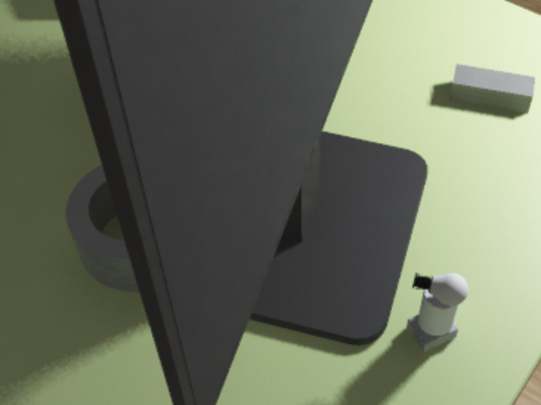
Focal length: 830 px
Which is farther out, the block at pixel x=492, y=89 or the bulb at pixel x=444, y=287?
block
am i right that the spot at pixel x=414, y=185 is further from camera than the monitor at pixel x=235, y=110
yep
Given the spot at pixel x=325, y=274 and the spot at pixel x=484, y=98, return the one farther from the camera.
spot at pixel x=484, y=98
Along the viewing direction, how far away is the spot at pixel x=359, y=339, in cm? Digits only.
66.6
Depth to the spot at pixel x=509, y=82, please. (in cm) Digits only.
82.9
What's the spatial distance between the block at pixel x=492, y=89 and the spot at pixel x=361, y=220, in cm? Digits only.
20.8
